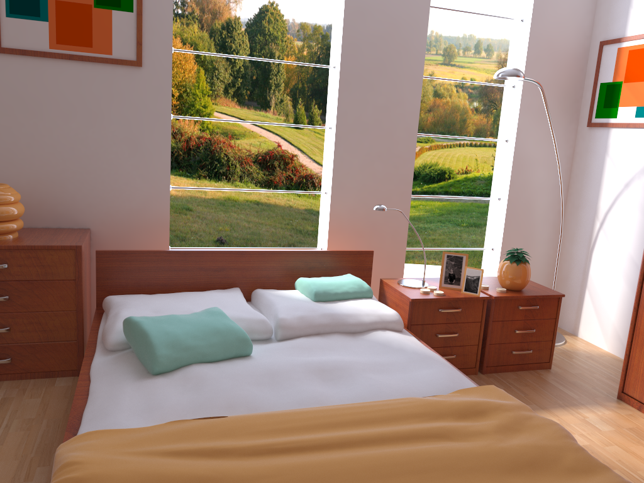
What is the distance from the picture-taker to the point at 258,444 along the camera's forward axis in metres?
1.50

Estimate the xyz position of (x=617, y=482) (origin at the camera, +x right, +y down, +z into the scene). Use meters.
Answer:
(0.77, 0.63, 1.46)

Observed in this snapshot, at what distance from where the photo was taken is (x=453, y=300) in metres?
2.77

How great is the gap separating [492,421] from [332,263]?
1.45 meters

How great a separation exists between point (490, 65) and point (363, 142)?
8.55ft

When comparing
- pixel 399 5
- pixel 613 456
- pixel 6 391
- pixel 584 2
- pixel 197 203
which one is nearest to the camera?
pixel 613 456

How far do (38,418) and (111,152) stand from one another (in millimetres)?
1298

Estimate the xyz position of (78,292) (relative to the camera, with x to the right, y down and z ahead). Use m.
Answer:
(-1.09, 0.23, 2.50)

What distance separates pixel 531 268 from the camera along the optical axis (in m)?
3.74

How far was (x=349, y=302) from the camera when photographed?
8.68 ft

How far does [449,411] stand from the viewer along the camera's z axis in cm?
175

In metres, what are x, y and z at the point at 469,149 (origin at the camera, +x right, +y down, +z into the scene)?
(1.41, -0.88, 5.33)

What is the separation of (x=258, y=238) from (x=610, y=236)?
9.92 ft

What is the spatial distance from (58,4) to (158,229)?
45.6 inches

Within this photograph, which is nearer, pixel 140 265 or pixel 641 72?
pixel 140 265

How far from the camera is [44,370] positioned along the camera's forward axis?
8.30 feet

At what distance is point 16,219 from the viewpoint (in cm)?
255

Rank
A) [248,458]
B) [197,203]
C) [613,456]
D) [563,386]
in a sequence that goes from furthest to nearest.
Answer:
[197,203] → [563,386] → [613,456] → [248,458]

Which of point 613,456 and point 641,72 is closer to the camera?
point 613,456

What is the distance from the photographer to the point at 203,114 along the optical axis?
490 centimetres

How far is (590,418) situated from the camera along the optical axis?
251 cm

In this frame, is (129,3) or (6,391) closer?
(6,391)

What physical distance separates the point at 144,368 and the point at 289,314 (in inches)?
26.5
